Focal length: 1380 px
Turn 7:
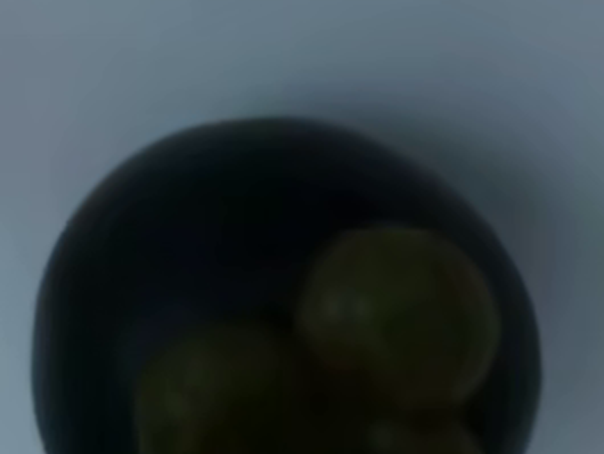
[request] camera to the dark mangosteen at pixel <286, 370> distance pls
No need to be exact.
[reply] The scene depth at the dark mangosteen at pixel <286, 370> is 0.15 m.
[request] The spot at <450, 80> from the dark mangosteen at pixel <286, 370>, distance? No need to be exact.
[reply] The dark mangosteen at pixel <286, 370> lies at a distance from the spot at <450, 80> of about 0.07 m.
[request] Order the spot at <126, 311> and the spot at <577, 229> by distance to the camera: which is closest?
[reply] Of the spot at <126, 311> and the spot at <577, 229>, the lower depth value goes to the spot at <126, 311>.
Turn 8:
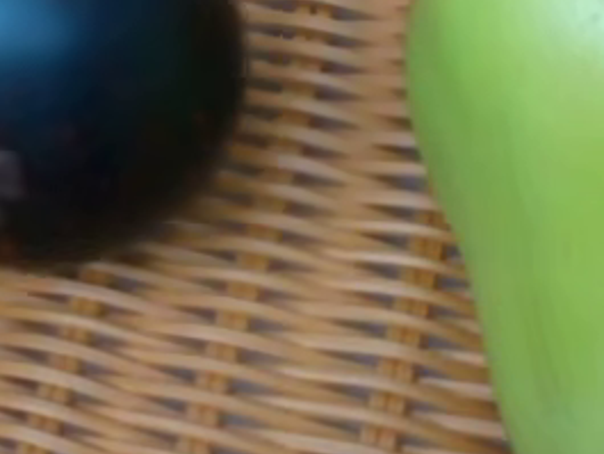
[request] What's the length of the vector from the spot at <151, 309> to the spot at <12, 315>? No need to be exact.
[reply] distance from the spot at <151, 309> to the spot at <12, 315> is roughly 0.02 m
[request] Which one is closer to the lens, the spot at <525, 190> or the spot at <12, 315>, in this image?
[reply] The spot at <525, 190> and the spot at <12, 315> differ in depth, and the closer of them is the spot at <525, 190>.
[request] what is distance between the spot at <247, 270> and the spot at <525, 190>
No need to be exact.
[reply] A string stretched from the spot at <247, 270> to the spot at <525, 190> would measure 0.06 m.
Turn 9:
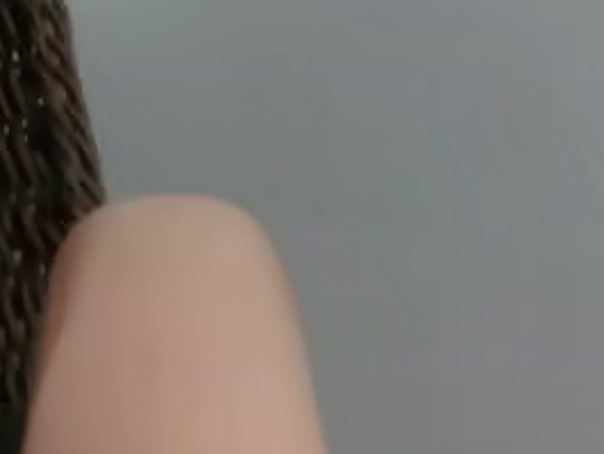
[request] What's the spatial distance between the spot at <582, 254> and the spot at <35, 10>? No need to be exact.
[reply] A string stretched from the spot at <582, 254> to the spot at <35, 10> would measure 0.16 m.
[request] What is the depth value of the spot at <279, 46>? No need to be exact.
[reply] The camera is separated from the spot at <279, 46> by 0.39 m.
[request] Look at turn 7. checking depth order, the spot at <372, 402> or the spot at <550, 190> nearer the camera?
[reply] Between the spot at <372, 402> and the spot at <550, 190>, the one closer to the camera is the spot at <372, 402>.
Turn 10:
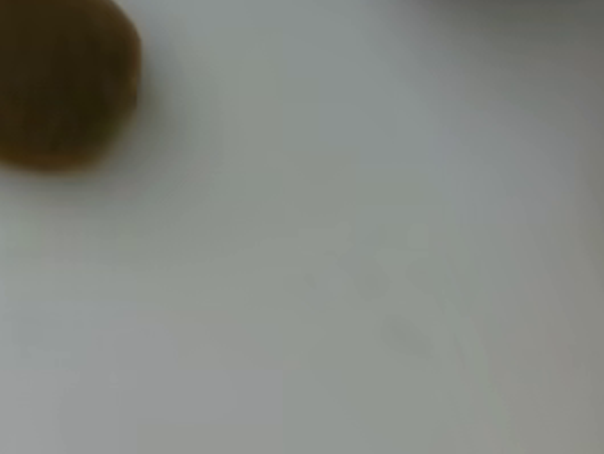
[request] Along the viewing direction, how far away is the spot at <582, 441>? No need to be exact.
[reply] Relative to the camera, the spot at <582, 441> sits at a depth of 0.40 m.
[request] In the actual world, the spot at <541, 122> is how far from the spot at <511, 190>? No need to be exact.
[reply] Taking depth into account, the spot at <541, 122> and the spot at <511, 190> are 0.02 m apart.
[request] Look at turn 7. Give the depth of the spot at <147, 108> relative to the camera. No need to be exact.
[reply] Along the camera's viewing axis, the spot at <147, 108> is 0.21 m out.
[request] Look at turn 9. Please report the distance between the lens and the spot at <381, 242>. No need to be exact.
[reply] The spot at <381, 242> sits 0.37 m from the camera.
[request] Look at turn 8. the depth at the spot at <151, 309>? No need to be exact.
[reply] Along the camera's viewing axis, the spot at <151, 309> is 0.22 m out.
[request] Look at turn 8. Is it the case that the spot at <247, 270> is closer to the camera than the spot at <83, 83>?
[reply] no
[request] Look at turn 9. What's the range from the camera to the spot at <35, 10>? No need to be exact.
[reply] The distance between the lens and the spot at <35, 10> is 0.37 m.
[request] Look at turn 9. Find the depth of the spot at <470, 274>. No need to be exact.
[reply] The spot at <470, 274> appears at a camera distance of 0.36 m.
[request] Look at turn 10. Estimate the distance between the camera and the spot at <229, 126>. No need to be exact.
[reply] The spot at <229, 126> has a depth from the camera of 0.38 m.
